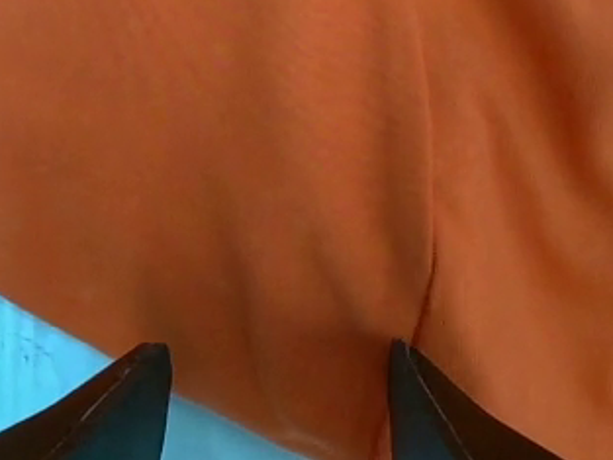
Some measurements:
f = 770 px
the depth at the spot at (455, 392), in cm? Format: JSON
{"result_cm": 11.4}
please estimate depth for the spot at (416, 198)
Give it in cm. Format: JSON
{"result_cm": 15.1}
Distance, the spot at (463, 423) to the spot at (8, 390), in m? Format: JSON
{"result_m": 0.101}
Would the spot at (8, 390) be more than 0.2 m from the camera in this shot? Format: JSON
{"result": false}
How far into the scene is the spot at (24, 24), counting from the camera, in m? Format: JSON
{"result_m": 0.142}
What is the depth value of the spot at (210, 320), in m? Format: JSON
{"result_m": 0.156}
